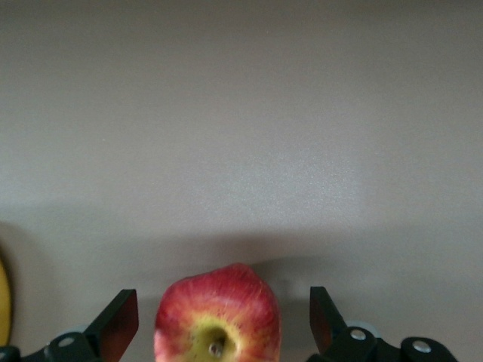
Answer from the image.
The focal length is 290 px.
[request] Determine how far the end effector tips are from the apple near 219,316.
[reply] 0.020 m.
